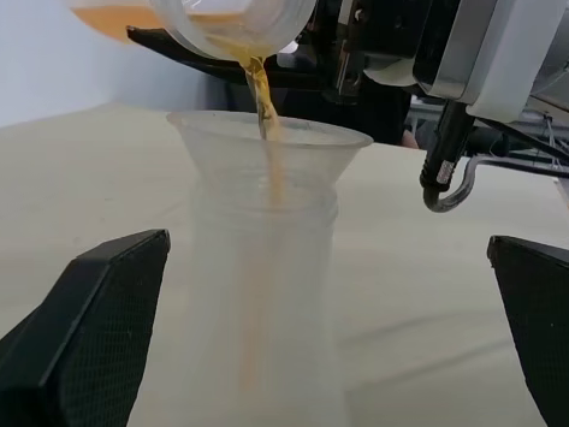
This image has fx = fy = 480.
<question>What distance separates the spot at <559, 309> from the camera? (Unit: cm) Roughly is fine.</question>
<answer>The distance from the camera to the spot at <559, 309> is 7 cm.</answer>
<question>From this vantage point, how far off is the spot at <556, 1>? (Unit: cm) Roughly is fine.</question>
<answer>The camera is separated from the spot at <556, 1> by 14 cm.</answer>
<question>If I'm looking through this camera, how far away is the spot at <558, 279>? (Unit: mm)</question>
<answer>The distance between the lens and the spot at <558, 279> is 77 mm.</answer>
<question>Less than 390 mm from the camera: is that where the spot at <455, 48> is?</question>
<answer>yes</answer>
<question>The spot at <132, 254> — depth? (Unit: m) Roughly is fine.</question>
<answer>Looking through the camera, the spot at <132, 254> is about 0.08 m away.</answer>
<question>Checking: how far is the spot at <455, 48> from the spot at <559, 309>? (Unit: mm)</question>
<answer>Going straight from the spot at <455, 48> to the spot at <559, 309> covers 107 mm.</answer>
